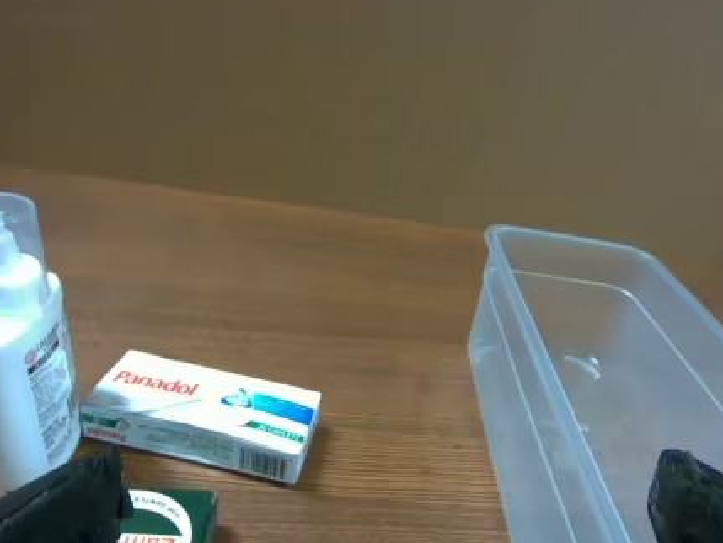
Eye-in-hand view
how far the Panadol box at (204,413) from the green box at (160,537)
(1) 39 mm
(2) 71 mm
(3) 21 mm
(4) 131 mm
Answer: 2
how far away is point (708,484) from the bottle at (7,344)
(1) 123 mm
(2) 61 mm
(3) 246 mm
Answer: 3
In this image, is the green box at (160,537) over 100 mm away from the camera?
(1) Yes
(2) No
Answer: 1
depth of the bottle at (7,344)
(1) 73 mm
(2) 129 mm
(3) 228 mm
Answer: 3
